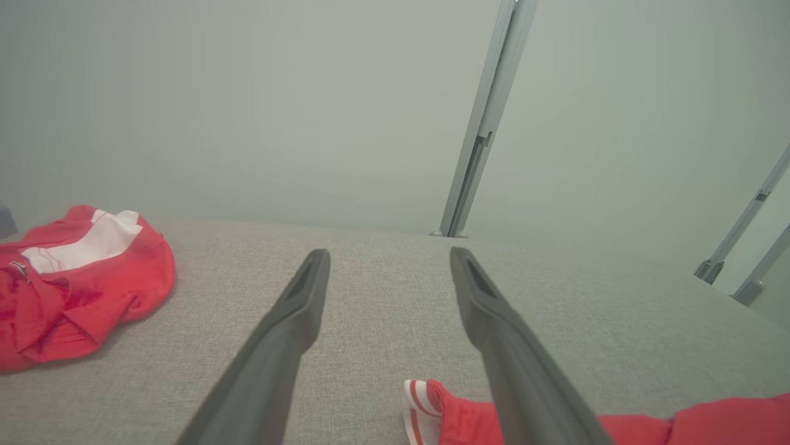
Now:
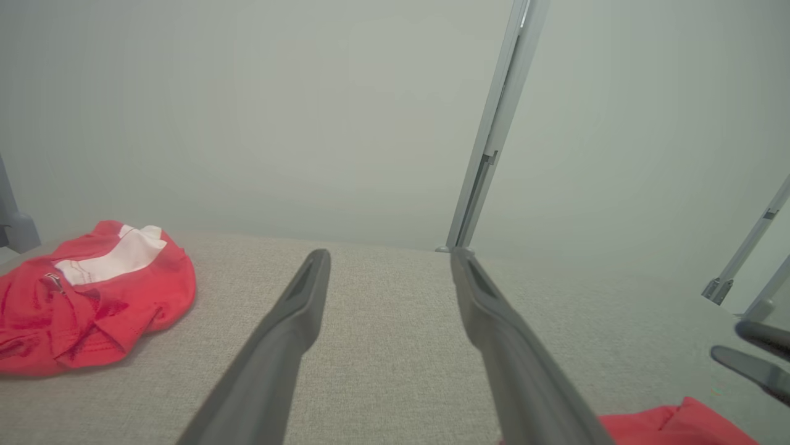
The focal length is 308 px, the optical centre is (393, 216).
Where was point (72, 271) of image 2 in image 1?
[40, 258]
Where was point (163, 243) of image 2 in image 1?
[138, 228]
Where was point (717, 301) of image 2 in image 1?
[709, 281]
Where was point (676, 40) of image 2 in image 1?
[673, 17]
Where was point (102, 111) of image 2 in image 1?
[76, 93]
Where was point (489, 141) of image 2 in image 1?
[482, 123]
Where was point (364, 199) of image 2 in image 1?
[355, 183]
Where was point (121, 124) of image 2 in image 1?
[98, 107]
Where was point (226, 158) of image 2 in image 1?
[210, 142]
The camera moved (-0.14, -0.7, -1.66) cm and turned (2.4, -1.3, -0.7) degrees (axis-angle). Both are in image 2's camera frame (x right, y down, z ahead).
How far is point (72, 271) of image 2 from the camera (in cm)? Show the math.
Match in image 1: (40, 258)
Lens distortion: too large to triangulate
Estimated depth ~ 24.5 cm
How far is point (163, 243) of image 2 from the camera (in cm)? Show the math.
Match in image 1: (138, 228)
Lens distortion: too large to triangulate
Estimated depth ~ 29.4 cm
